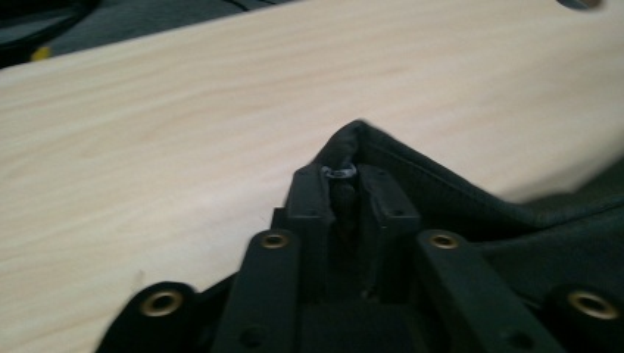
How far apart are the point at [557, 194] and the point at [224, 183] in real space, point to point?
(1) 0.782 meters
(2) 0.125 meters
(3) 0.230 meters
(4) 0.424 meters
3
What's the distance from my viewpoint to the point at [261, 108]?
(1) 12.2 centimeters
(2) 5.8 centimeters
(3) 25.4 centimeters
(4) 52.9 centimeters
3
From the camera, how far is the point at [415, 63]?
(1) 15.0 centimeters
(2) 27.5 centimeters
2
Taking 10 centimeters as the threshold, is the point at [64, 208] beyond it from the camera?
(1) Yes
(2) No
1
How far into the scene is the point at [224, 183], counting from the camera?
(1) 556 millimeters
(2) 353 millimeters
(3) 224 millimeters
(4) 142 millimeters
3
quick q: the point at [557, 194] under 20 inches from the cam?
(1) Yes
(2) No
1
